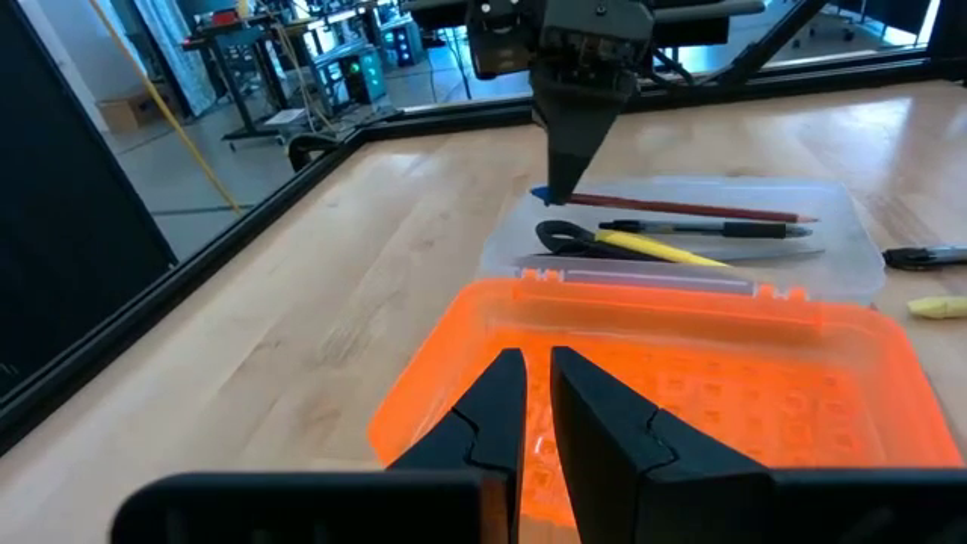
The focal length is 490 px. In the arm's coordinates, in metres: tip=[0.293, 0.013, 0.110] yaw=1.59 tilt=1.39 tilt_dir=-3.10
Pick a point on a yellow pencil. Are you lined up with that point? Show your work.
Yellow pencil: pixel (664, 248)
Spot straight below the gripper: below the picture
Offset right in the picture ≈ 0.091 m
Offset up in the picture ≈ 0.194 m
Picture right, in the arm's axes = (cos(yaw), sin(yaw)) = (cos(1.59), sin(1.59)) = (-0.019, 1.000)
Picture up, in the arm's axes = (-sin(yaw), cos(yaw)) = (-1.000, -0.019)
Move = offset right · picture right + offset up · picture up = 0.091 · (-0.019, 1.000) + 0.194 · (-1.000, -0.019) = (-0.196, 0.087) m
New position = tip + move = (0.293, 0.013) + (-0.196, 0.087) = (0.097, 0.100) m
Length of the move = √((-0.196)² + 0.087²) = 0.214 m
Lined up (within 0.02 m)? 0.214 ≥ 0.02, so no
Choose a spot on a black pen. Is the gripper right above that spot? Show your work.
Black pen: pixel (726, 231)
Spot straight below the gripper: below the picture
Offset right in the picture ≈ 0.146 m
Offset up in the picture ≈ 0.231 m
Picture right, in the arm's axes = (cos(yaw), sin(yaw)) = (cos(1.59), sin(1.59)) = (-0.019, 1.000)
Picture up, in the arm's axes = (-sin(yaw), cos(yaw)) = (-1.000, -0.019)
Move = offset right · picture right + offset up · picture up = 0.146 · (-0.019, 1.000) + 0.231 · (-1.000, -0.019) = (-0.234, 0.142) m
New position = tip + move = (0.293, 0.013) + (-0.234, 0.142) = (0.059, 0.155) m
Length of the move = √((-0.234)² + 0.142²) = 0.274 m
Lined up (within 0.02 m)? 0.274 ≥ 0.02, so no
